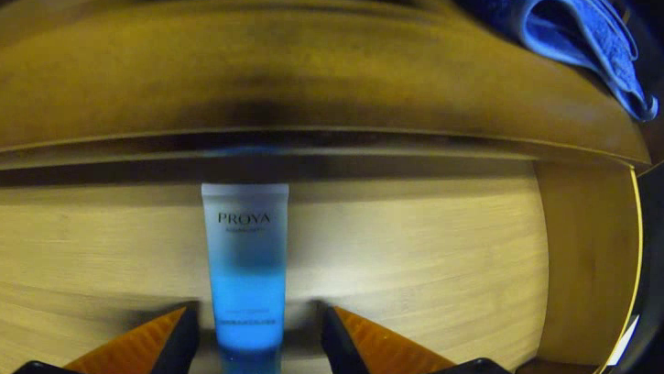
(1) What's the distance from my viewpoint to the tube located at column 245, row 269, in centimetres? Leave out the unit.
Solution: 12.4
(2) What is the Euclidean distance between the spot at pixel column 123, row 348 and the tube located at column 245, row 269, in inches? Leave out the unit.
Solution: 2.7
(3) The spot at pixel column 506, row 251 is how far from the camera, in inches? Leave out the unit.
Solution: 8.2
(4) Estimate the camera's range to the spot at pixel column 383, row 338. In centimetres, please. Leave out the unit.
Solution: 11.2
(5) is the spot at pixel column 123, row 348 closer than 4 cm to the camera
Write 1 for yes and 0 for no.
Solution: 0
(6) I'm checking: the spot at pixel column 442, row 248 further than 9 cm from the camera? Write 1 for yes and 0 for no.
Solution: 1
